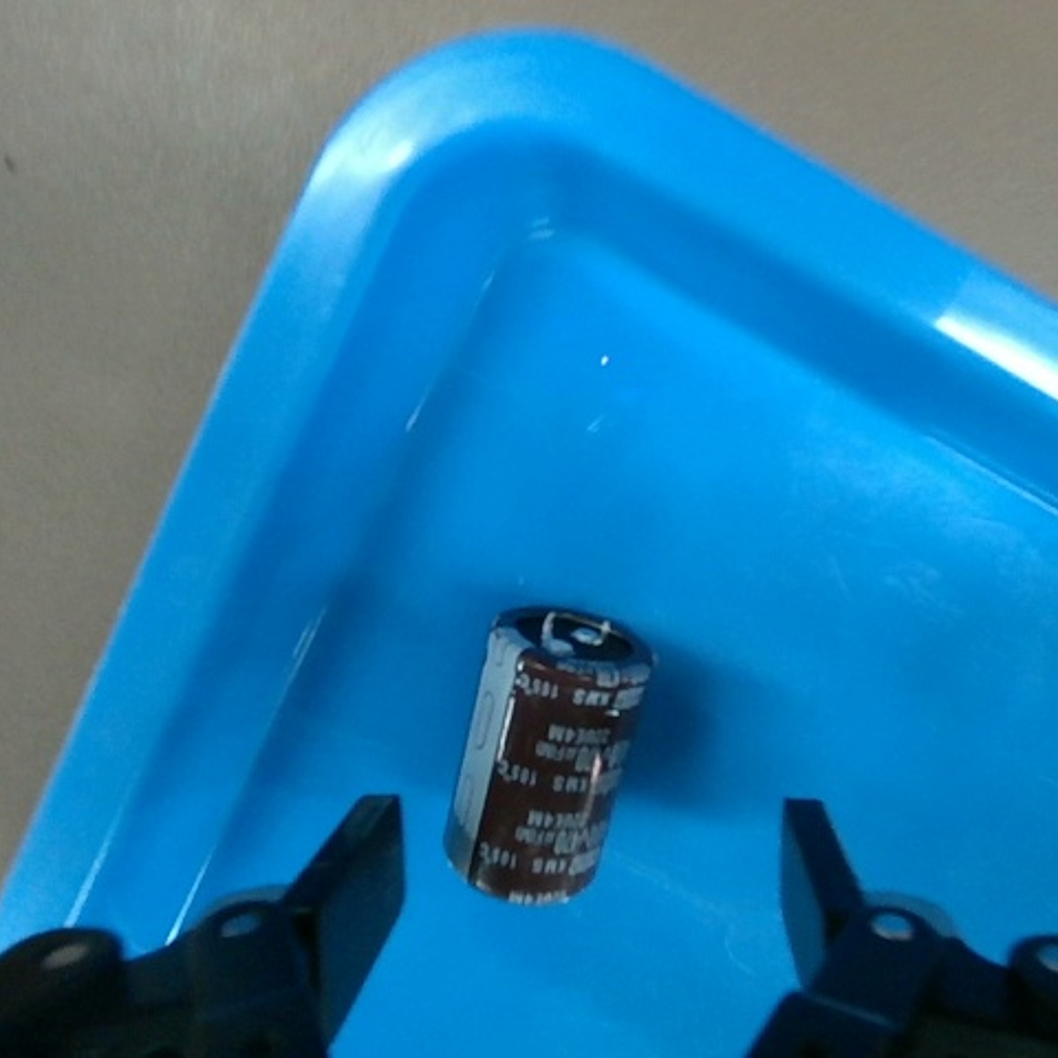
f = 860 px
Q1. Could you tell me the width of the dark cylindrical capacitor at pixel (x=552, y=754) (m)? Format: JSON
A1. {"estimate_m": 0.027}

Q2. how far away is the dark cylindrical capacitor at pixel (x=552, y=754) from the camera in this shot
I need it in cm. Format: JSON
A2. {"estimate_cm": 14.3}

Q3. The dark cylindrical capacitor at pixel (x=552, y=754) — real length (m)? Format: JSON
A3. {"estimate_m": 0.052}

